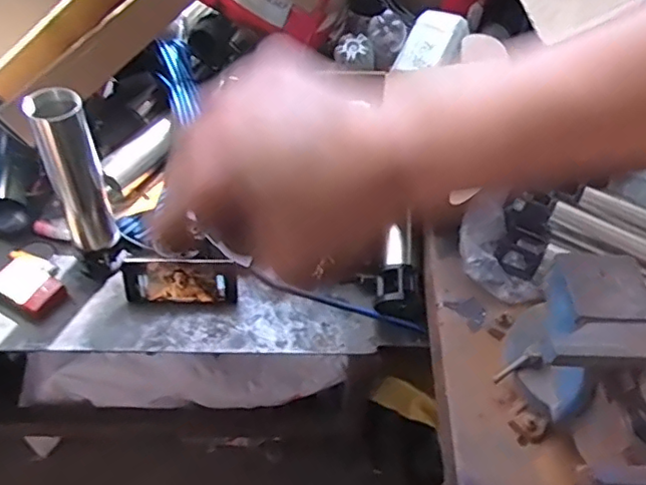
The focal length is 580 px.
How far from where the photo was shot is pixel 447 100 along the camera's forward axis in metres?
0.232

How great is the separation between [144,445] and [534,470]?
36.48 inches

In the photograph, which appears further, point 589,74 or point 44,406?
point 44,406

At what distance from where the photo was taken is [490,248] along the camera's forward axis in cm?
76.3

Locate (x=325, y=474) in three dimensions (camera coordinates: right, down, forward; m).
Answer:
(0.006, 0.512, 1.288)

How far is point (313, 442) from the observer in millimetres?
1310

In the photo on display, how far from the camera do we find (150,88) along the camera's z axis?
1.128 m

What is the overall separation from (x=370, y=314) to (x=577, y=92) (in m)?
0.704

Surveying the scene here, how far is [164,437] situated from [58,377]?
27.2 cm

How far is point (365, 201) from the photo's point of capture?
23.9 cm

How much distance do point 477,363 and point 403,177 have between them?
20.62 inches

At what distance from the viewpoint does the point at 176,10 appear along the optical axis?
3.742ft

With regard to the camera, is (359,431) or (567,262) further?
(359,431)

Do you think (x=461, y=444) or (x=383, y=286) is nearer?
(x=461, y=444)

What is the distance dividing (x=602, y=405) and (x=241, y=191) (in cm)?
47.8

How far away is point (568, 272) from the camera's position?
62.9cm

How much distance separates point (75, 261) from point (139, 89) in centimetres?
38.3

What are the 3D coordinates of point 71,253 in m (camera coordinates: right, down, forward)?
(-0.403, 0.017, 0.938)

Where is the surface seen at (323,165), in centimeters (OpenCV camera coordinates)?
(0.0, -3.1, 23.3)

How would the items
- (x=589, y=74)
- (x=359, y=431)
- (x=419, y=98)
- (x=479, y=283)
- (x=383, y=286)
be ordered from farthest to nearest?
(x=359, y=431) > (x=383, y=286) > (x=479, y=283) > (x=419, y=98) > (x=589, y=74)

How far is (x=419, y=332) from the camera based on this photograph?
0.875 metres

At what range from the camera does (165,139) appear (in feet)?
3.225

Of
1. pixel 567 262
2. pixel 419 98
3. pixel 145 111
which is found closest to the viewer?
pixel 419 98
